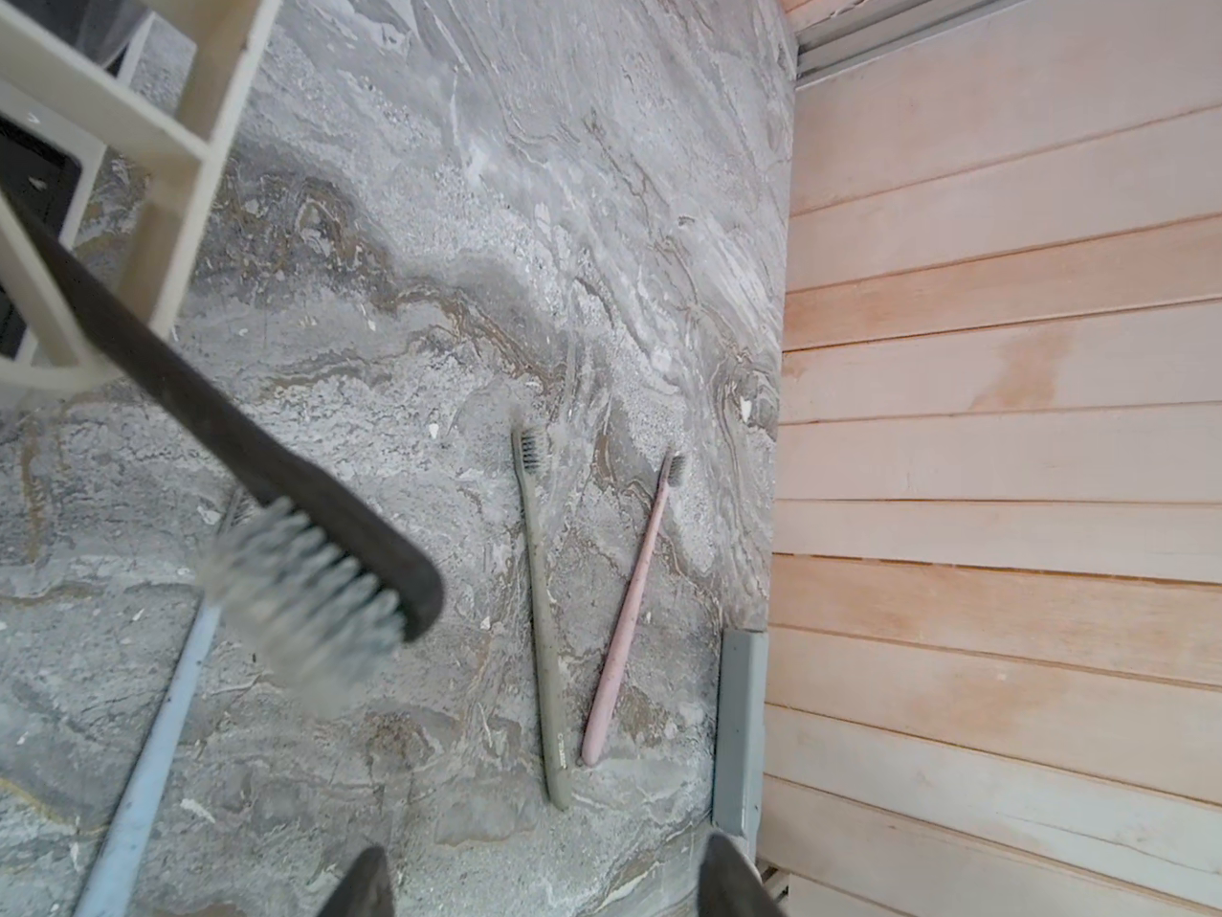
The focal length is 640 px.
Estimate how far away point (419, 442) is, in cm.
26.1
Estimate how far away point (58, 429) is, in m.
0.17
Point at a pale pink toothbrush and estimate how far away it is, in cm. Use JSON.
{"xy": [674, 461], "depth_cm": 40.5}
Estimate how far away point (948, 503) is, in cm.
53.4
